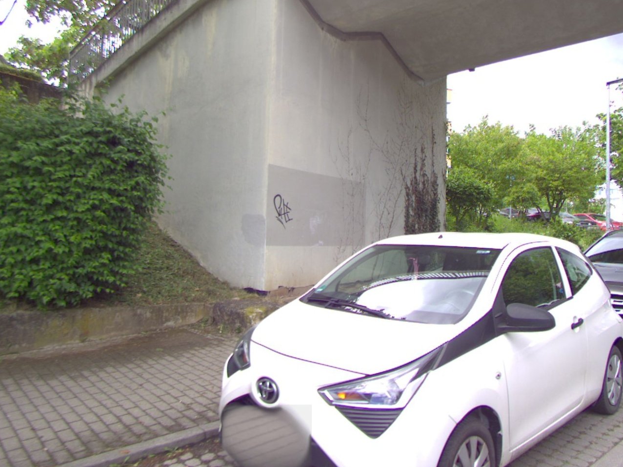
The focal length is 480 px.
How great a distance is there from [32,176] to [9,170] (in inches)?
11.3

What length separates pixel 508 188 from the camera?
49.6 ft

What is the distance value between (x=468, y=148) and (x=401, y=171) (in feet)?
17.9

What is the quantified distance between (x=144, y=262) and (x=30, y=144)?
1.97m

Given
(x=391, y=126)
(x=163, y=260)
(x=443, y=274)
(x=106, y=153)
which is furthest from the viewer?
(x=391, y=126)

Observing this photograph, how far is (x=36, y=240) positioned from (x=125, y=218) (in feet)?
3.15

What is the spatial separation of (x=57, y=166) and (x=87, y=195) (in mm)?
422

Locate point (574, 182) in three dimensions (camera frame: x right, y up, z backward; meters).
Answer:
(9.51, 1.78, -17.55)

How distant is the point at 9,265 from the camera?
17.4 feet

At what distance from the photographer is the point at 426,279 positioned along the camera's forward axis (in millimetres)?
4585

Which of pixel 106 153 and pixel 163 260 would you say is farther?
pixel 163 260

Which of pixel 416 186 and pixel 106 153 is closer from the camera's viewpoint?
pixel 106 153

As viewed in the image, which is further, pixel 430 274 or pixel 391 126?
pixel 391 126

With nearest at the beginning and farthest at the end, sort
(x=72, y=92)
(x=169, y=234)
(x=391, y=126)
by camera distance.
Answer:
1. (x=72, y=92)
2. (x=169, y=234)
3. (x=391, y=126)

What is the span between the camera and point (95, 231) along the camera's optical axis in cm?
555

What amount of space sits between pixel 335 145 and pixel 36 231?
480 centimetres

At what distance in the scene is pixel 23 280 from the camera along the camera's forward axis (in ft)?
17.3

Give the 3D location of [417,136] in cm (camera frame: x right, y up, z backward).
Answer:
(226, 201, -1036)

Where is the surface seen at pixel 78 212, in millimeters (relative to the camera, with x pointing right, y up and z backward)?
(-2629, 232, -5443)

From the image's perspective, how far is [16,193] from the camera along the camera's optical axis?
5206mm

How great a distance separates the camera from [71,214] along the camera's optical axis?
17.8ft

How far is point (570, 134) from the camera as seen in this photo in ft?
59.0

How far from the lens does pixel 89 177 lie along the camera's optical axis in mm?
5495
